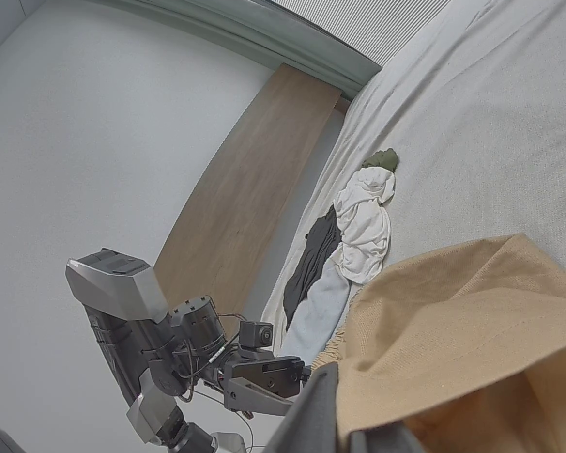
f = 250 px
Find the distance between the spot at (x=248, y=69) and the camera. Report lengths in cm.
Its depth is about 136.7 cm.
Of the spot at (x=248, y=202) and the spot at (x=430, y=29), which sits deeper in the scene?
My answer is the spot at (x=248, y=202).
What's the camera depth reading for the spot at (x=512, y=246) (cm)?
The camera is 13.0 cm from the spot at (x=512, y=246).
